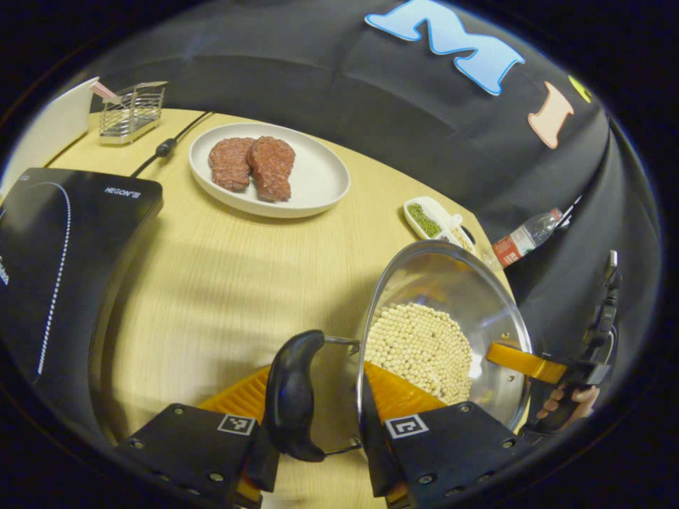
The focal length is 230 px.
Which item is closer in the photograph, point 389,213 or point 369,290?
point 369,290

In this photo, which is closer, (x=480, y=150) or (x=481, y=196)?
(x=480, y=150)

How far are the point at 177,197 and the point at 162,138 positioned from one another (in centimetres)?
17.2

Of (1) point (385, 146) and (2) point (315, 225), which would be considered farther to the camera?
(1) point (385, 146)

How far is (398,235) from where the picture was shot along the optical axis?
1.118ft

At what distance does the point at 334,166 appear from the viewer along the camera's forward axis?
330 mm

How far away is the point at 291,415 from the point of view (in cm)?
7.3

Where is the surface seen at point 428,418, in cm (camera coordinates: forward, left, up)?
(6.1, -3.7, -7.3)

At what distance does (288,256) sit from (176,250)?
4.30 inches

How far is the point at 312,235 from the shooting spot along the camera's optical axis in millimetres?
251

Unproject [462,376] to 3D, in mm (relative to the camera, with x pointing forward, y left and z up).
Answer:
(217, -161, -174)

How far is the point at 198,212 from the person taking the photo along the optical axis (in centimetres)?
19.4

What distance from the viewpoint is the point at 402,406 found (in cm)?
8.1

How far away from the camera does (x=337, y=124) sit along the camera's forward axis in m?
0.431

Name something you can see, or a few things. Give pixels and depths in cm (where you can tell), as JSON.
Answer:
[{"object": "wire rack", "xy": [130, 116]}, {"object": "white board", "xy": [52, 131]}, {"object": "plate", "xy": [317, 191], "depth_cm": 29.6}, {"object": "black induction cooktop", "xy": [63, 254]}, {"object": "steel pot", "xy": [438, 283], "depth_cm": 25.1}, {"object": "black side handle", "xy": [291, 392], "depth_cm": 8.3}]

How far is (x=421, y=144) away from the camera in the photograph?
0.485 metres

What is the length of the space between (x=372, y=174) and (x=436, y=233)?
0.190m

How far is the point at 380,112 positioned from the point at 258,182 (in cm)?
37.1
